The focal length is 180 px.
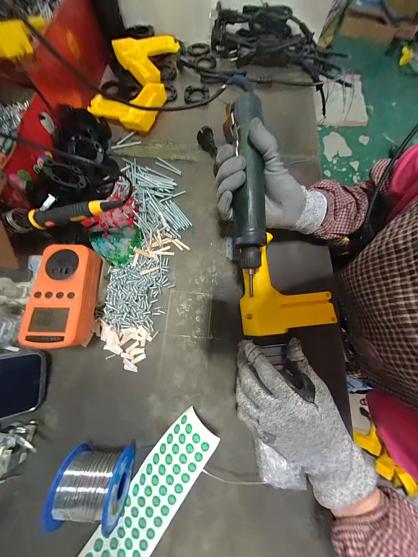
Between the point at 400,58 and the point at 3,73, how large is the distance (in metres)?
2.664

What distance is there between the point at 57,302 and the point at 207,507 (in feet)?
1.008

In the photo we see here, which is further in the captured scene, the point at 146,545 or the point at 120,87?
the point at 120,87

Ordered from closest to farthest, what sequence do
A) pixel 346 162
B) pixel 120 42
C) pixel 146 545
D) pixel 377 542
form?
pixel 377 542 < pixel 146 545 < pixel 120 42 < pixel 346 162

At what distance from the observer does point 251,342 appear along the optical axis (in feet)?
0.725

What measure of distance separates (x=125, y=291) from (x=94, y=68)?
0.662m

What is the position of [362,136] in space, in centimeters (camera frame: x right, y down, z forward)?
(113.3, -105.0, 131.4)

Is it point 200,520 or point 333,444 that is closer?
point 333,444

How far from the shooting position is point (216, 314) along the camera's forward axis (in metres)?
0.281

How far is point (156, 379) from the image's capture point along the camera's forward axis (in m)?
0.257

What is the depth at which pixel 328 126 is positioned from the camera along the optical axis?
50.47 inches

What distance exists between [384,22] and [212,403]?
8.956ft

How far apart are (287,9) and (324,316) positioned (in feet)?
2.180

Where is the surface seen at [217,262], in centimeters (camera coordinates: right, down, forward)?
(1.4, -2.7, 30.3)

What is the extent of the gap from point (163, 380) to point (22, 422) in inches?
7.41

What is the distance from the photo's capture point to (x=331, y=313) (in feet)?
0.762

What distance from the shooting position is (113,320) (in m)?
0.269

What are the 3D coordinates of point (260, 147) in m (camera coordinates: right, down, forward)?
(0.060, -0.155, 0.209)

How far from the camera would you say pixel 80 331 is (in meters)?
0.221

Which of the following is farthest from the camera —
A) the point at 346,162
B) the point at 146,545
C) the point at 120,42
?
the point at 346,162

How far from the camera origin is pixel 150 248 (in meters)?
0.298

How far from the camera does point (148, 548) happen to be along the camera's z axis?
194 millimetres
